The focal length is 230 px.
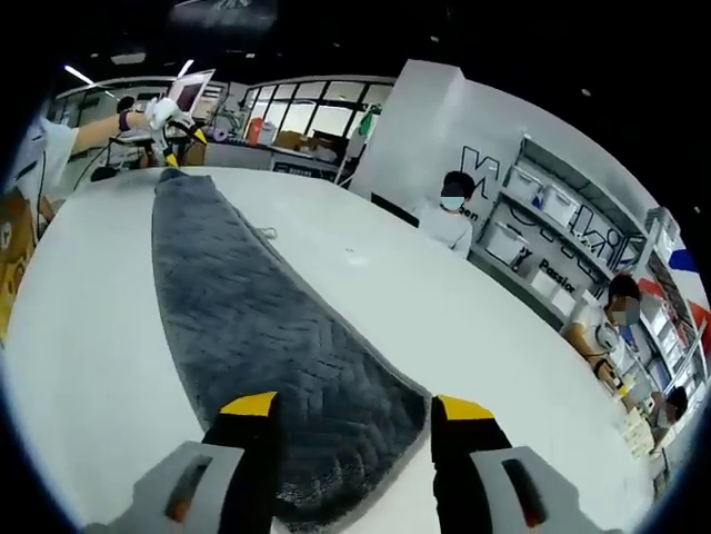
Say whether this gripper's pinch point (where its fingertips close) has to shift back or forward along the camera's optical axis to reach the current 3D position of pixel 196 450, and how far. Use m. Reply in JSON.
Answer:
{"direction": "back", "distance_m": 0.080}

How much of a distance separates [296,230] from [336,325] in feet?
0.885

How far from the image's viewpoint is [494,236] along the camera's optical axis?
1.608 meters

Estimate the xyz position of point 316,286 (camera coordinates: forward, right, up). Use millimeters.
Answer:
(304, -55, -1)

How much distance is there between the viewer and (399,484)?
0.408 feet

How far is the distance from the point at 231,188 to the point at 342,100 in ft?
13.024

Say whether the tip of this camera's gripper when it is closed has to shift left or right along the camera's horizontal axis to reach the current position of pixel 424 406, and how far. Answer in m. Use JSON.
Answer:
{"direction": "right", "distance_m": 0.046}

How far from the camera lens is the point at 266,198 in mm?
540

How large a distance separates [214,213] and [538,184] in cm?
210.0

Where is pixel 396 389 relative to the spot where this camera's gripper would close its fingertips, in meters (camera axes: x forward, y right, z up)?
(0.058, 0.022, -0.034)

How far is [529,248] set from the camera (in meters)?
1.791

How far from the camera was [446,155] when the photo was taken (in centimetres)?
210.6

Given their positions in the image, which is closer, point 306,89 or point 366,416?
point 366,416

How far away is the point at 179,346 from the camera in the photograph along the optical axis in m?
0.138

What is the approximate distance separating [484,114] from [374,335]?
276.1cm

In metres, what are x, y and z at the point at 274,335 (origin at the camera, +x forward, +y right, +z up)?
(0.189, -0.071, -0.042)

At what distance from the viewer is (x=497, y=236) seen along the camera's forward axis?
5.224 feet

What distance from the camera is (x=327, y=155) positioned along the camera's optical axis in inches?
98.09

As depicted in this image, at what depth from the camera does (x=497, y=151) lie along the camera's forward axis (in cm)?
180.5

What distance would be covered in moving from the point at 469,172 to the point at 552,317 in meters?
1.645

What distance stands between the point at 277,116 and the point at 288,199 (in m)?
5.321

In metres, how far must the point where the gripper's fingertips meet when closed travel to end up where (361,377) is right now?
0.062

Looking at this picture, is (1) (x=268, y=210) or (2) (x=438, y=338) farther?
(1) (x=268, y=210)

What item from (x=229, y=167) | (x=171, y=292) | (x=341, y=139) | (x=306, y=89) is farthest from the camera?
(x=306, y=89)

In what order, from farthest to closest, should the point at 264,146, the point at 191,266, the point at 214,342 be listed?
the point at 264,146
the point at 191,266
the point at 214,342

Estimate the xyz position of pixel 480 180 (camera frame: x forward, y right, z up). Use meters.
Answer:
(2.002, 1.267, 1.084)

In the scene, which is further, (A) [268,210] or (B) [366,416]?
(A) [268,210]
